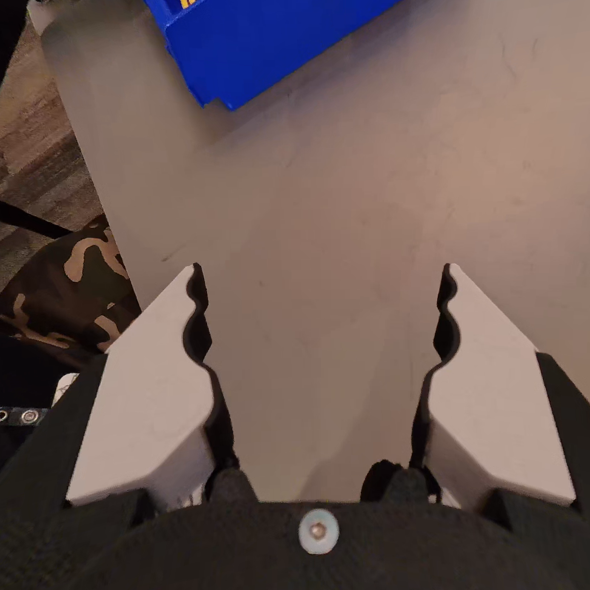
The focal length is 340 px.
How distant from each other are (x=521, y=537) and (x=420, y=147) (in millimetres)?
288

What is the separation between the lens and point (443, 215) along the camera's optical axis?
261 mm

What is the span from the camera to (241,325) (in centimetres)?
29.8

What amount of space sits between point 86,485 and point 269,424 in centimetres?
22.4

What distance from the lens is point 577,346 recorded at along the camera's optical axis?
0.21 meters

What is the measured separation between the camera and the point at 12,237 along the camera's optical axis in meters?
1.46

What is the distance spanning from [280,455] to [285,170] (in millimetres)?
242

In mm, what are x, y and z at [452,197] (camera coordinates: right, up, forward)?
(126, 78, 262)

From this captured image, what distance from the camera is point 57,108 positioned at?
1.55 m

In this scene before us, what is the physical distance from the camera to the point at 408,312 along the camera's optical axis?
0.839 ft

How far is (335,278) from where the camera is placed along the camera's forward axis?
280 mm

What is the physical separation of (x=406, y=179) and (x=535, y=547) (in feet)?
0.89

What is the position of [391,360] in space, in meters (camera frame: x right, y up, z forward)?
(0.075, -0.049, 0.253)

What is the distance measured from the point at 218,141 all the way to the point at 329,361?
0.24 metres

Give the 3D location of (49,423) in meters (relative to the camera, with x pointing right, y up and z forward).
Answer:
(-0.048, -0.026, 0.073)

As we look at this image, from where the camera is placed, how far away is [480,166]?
0.850ft

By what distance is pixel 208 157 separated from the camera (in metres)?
0.34
